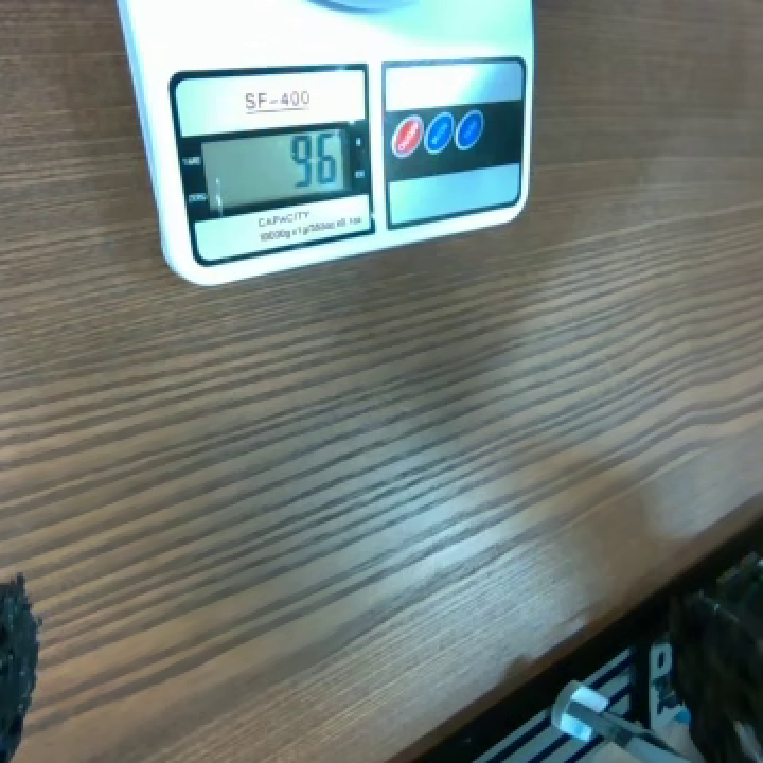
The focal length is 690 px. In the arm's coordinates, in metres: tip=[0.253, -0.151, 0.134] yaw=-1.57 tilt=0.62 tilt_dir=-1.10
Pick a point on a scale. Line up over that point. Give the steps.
Scale: pixel (338, 113)
Going straight down, the gripper lands at: (116, 410)
Offset right in the picture ~ 0.069 m
Offset up in the picture ~ 0.094 m
Picture right, in the arm's axes = (cos(yaw), sin(yaw)) = (cos(-1.57), sin(-1.57)) = (0.001, -1.000)
Picture up, in the arm's axes = (-sin(yaw), cos(yaw)) = (1.000, 0.001)
Move = offset right * picture right + offset up * picture up = 0.069 * (0.001, -1.000) + 0.094 * (1.000, 0.001) = (0.094, -0.069) m
Target = tip + move = (0.253, -0.151) + (0.094, -0.069) = (0.347, -0.220) m
Distance to move = sqrt(0.094**2 + (-0.069)**2) = 0.117 m
Lined up to begin with (within 0.02 m)? 0.117 >= 0.02, so no
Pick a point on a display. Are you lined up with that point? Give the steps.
Display: pixel (272, 168)
Going straight down, the gripper lands at: (116, 410)
Offset right in the picture ~ 0.047 m
Offset up in the picture ~ 0.075 m
Picture right, in the arm's axes = (cos(yaw), sin(yaw)) = (cos(-1.57), sin(-1.57)) = (0.001, -1.000)
Picture up, in the arm's axes = (-sin(yaw), cos(yaw)) = (1.000, 0.001)
Move = offset right * picture right + offset up * picture up = 0.047 * (0.001, -1.000) + 0.075 * (1.000, 0.001) = (0.075, -0.047) m
Target = tip + move = (0.253, -0.151) + (0.075, -0.047) = (0.328, -0.198) m
Distance to move = sqrt(0.075**2 + (-0.047)**2) = 0.089 m
Lined up (within 0.02 m)? 0.089 >= 0.02, so no
